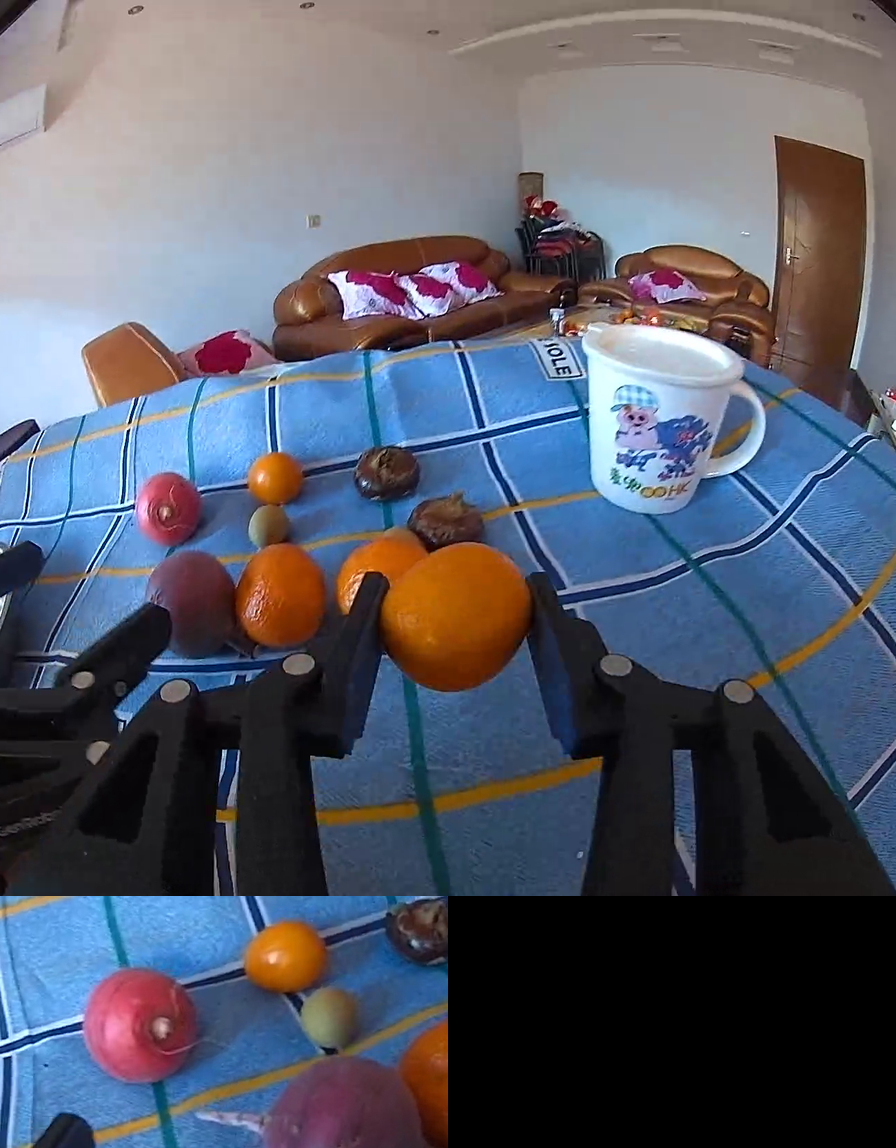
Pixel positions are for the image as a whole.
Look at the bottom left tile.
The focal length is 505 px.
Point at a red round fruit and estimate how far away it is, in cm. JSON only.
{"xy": [140, 1025], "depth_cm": 19.4}
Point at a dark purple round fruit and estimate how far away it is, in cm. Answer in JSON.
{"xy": [346, 1139], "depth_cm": 13.0}
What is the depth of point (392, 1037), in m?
0.217
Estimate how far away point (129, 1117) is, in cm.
20.1
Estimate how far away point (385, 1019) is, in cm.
22.8
